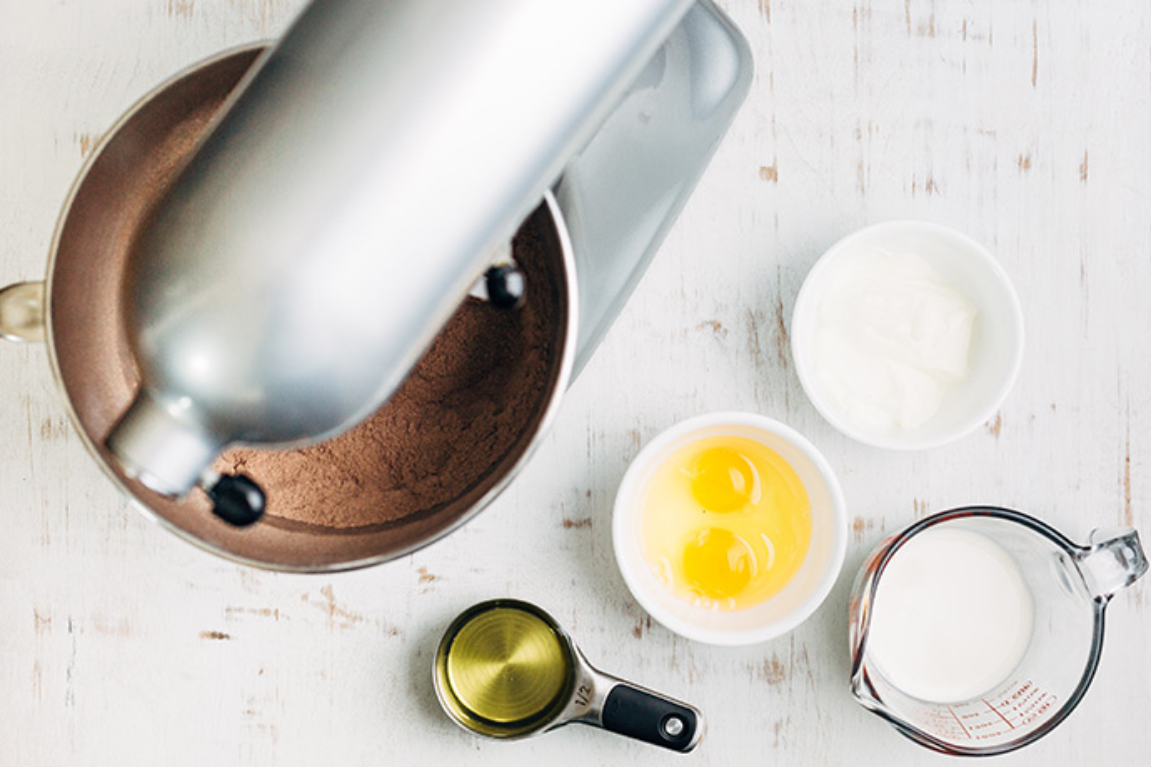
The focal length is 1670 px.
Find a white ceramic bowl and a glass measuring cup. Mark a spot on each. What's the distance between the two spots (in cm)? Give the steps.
White ceramic bowl: pixel (794, 589), depth ≈ 75.3 cm
Glass measuring cup: pixel (1050, 644), depth ≈ 77.2 cm
Gap across the image ≈ 12.4 cm
Depth gap = 77.2 − 75.3 = 1.9 cm
Straight-line distance = √(gap across the image² + depth gap²) = √(12.4² + 1.9²) = 12.5 cm
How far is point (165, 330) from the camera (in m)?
0.543
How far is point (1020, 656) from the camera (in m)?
0.777
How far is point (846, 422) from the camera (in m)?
0.758
